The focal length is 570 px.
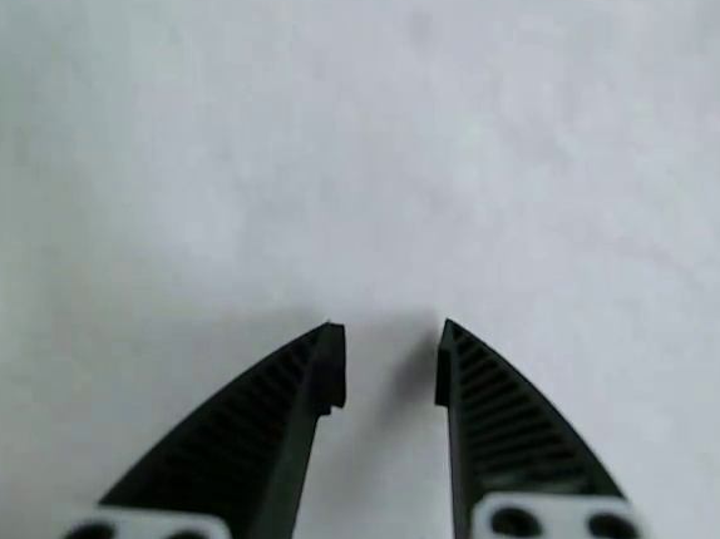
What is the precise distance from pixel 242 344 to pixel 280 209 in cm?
3.6

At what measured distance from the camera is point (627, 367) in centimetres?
15.2

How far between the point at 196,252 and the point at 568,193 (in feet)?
0.32

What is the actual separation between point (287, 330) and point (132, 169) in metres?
0.06

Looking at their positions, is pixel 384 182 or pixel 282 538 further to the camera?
pixel 384 182

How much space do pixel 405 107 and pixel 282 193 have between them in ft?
0.13

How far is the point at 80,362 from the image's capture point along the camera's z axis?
14.9 cm

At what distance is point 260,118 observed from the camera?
14.4 centimetres

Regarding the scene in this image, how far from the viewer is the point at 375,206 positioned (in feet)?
0.48

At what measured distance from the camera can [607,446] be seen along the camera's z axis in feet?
0.51

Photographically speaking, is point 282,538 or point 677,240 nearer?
point 282,538

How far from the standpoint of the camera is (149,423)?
5.93 inches

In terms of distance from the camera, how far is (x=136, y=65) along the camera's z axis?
0.14 metres

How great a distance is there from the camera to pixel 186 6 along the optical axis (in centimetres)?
14.1

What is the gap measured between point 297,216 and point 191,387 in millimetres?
53

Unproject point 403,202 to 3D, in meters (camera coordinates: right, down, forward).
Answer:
(0.011, -0.017, 0.147)

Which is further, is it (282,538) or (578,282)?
(578,282)

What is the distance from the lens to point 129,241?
5.78 inches

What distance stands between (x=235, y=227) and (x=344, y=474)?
0.234 feet

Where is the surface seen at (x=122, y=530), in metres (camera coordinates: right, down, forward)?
(-0.031, 0.034, 0.076)

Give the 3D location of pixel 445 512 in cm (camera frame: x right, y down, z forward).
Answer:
(2.3, 6.4, 15.3)
